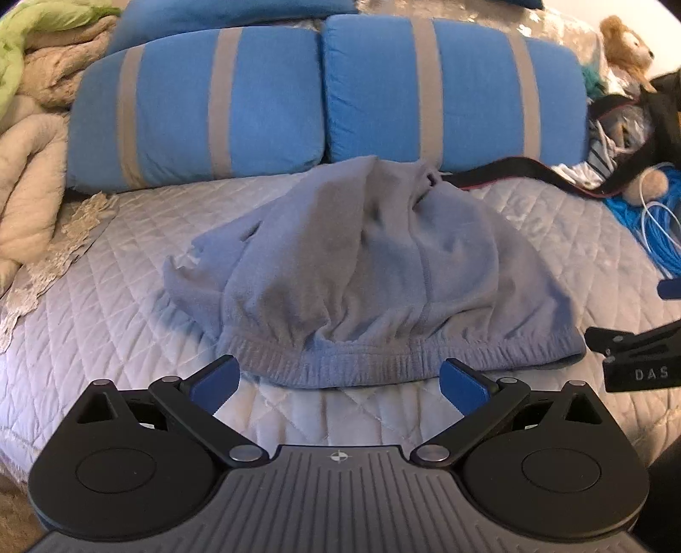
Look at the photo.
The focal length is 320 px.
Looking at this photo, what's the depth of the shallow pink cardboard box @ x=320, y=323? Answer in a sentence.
The camera can't see the shallow pink cardboard box from here.
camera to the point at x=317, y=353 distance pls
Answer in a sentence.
The camera is 9.4 in from the point at x=317, y=353.
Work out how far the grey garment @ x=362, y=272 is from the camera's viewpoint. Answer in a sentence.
It's about 11.6 in away.
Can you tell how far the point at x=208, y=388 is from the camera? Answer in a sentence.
It's roughly 4.1 in from the lens.
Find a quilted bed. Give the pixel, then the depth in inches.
x=106, y=306, 12.1 in
